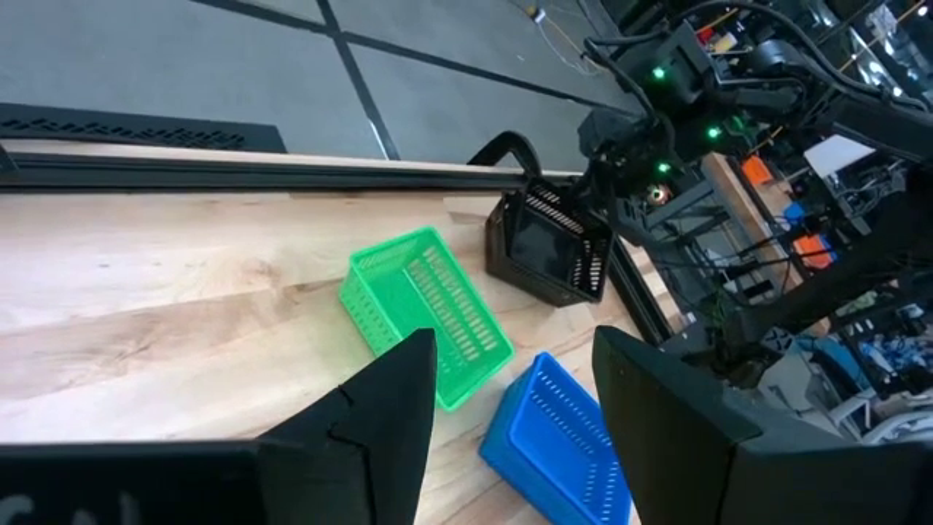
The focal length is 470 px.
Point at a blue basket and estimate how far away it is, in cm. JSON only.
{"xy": [559, 428], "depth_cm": 51.2}
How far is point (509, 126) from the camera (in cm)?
275.7
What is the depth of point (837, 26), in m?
3.721
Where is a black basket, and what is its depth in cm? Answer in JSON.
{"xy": [548, 241], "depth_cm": 66.4}
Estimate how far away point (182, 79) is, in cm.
143.2
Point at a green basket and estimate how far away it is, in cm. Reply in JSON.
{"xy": [406, 289], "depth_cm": 48.4}
